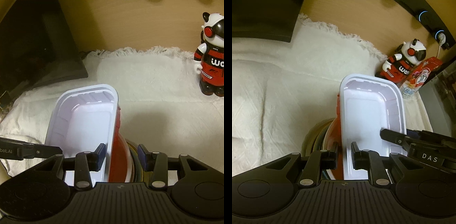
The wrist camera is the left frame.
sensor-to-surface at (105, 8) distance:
0.33 metres
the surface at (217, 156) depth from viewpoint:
0.20 metres
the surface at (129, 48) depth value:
0.41 metres
